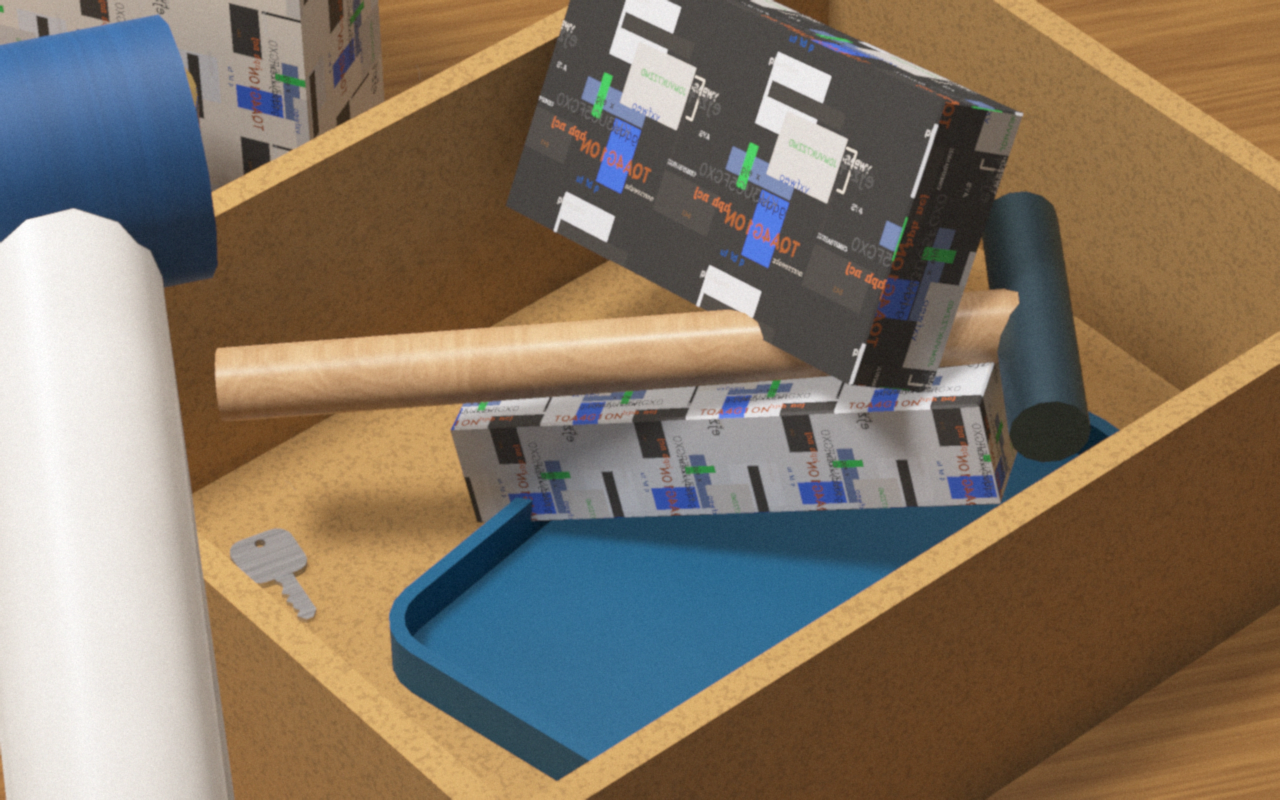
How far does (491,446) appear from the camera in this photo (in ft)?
5.341

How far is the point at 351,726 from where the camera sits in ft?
4.705

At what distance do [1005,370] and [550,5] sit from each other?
38.5 centimetres

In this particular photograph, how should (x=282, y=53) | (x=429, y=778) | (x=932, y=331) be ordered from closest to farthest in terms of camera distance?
(x=429, y=778) < (x=932, y=331) < (x=282, y=53)

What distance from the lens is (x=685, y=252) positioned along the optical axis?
160.7 cm

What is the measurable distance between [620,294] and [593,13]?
13.9 centimetres

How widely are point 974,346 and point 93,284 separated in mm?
526

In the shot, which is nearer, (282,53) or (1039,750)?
(1039,750)

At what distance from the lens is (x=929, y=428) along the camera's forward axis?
5.171 feet

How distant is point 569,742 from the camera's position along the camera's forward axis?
1551 mm

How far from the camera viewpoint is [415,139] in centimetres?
165.0

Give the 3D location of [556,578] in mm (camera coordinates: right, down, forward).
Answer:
(-29, 62, 1632)

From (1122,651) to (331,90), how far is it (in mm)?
367

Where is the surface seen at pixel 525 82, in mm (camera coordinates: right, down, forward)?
(-41, -113, 1674)

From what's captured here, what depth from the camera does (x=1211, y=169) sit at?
1.629 metres

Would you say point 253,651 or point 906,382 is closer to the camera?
point 253,651

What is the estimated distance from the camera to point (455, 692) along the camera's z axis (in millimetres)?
1577
